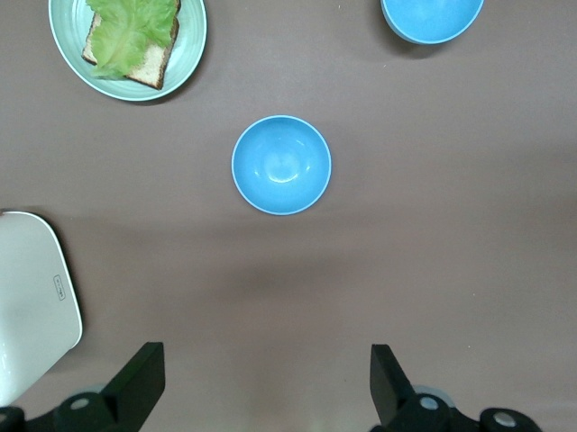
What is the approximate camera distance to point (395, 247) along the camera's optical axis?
1.838ft

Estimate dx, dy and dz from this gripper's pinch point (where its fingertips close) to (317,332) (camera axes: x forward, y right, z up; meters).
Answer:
(0.423, 0.055, -0.128)

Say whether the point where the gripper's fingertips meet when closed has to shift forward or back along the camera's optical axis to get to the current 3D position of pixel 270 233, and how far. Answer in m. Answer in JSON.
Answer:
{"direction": "forward", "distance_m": 0.382}

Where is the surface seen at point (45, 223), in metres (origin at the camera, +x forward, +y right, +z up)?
(0.515, -0.366, -0.006)

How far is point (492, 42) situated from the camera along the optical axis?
498 mm

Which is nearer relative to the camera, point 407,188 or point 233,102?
point 233,102

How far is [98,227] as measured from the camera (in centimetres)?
53.4

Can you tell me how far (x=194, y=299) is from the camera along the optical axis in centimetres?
56.6

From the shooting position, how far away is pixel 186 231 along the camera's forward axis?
541 mm

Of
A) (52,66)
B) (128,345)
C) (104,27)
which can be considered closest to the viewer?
(104,27)

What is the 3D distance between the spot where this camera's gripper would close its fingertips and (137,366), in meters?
0.060

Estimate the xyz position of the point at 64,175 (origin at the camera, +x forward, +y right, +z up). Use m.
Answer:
(0.514, -0.337, 0.067)

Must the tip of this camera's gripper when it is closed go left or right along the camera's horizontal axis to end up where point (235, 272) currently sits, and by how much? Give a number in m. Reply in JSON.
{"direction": "left", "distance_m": 0.078}

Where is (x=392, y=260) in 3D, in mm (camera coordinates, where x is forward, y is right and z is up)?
(565, 164, -66)

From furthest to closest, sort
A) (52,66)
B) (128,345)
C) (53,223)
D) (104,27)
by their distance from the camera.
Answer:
(128,345) → (53,223) → (52,66) → (104,27)

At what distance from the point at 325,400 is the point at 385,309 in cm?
20.0

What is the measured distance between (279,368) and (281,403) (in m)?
0.072

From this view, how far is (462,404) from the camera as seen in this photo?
0.633m

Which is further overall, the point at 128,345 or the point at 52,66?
the point at 128,345

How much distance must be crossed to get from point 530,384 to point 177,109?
76.6 cm

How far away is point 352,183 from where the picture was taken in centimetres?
53.4

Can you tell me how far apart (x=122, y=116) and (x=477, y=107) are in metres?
0.522

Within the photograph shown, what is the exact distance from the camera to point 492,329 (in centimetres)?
60.1

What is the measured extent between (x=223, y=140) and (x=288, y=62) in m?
0.145

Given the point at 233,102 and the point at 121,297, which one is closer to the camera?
the point at 233,102

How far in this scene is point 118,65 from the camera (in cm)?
46.2

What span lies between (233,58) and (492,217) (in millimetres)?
465
